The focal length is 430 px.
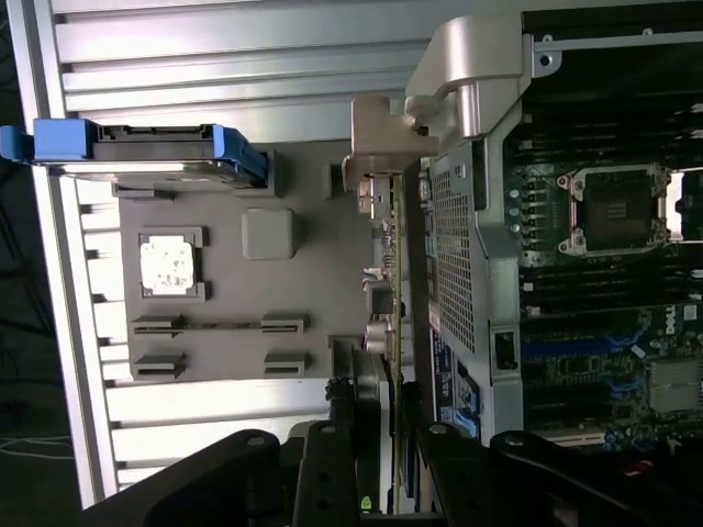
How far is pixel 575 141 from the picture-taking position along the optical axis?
0.358m

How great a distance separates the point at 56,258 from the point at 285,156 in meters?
0.224

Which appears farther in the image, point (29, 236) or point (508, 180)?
point (29, 236)

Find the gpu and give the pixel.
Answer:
[387,265]

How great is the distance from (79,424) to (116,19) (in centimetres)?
36.4

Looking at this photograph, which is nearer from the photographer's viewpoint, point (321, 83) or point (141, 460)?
point (321, 83)

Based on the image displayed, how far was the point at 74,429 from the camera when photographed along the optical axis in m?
0.400

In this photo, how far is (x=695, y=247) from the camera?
1.221 feet

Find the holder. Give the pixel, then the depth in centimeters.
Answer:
(231,298), 38.2 centimeters

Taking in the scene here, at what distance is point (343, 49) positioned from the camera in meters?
0.367

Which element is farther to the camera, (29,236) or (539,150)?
(29,236)

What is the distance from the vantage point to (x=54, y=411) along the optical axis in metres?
1.248

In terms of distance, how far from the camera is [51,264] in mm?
382

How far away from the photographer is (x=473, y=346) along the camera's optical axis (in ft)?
0.824

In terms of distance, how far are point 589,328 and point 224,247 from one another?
0.327m

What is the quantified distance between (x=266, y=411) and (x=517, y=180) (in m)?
0.302

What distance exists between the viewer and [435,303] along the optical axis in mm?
351

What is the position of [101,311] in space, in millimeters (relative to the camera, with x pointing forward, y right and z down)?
(388, -225, 38)

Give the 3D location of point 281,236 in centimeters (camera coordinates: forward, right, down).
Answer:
(23.9, -3.8, -1.8)
